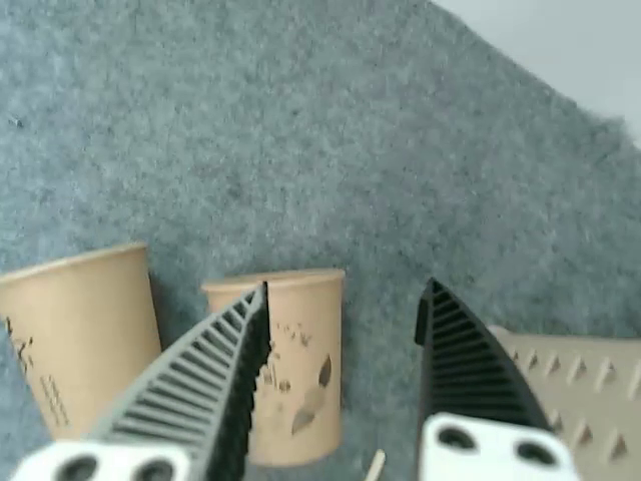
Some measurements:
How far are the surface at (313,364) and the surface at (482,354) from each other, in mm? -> ~122 mm
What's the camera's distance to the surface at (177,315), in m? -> ~0.269 m
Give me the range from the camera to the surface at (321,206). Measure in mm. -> ~299 mm
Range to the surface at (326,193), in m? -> ~0.302 m
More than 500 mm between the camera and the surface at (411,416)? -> no
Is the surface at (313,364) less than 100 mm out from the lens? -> no
